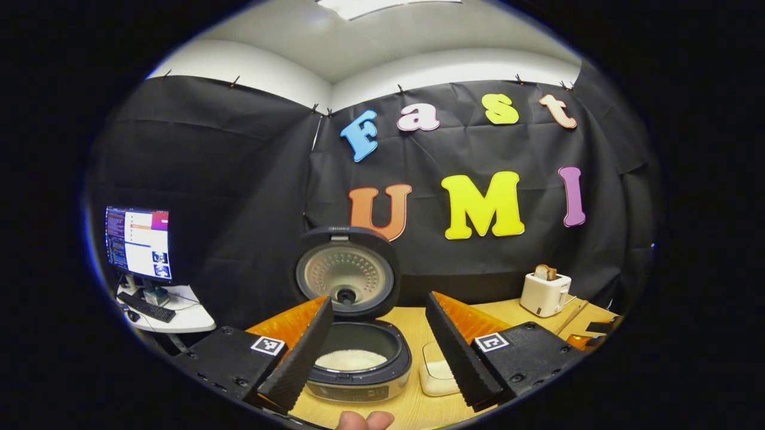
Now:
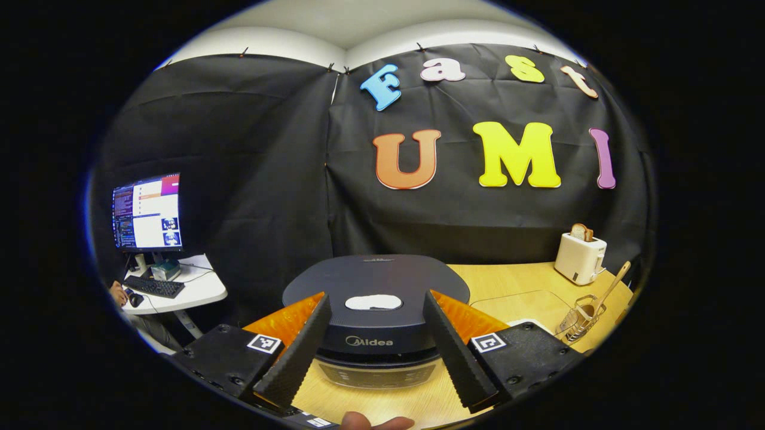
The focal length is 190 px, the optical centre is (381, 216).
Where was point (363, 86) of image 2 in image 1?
[343, 133]
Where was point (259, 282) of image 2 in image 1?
[242, 319]
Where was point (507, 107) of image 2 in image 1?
[476, 157]
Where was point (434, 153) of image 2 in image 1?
[405, 208]
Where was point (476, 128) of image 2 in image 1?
[444, 182]
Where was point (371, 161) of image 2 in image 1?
[346, 214]
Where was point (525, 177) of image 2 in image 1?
[489, 227]
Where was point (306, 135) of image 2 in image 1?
[287, 183]
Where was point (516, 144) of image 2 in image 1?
[481, 197]
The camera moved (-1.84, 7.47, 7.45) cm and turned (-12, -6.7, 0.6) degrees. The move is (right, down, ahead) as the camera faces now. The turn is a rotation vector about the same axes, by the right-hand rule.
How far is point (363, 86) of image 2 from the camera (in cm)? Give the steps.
Same point in image 1: (343, 133)
Lens distortion: too large to triangulate
Depth ≈ 81.6 cm
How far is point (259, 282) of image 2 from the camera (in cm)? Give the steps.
Same point in image 1: (242, 319)
Lens distortion: too large to triangulate
Depth ≈ 72.9 cm
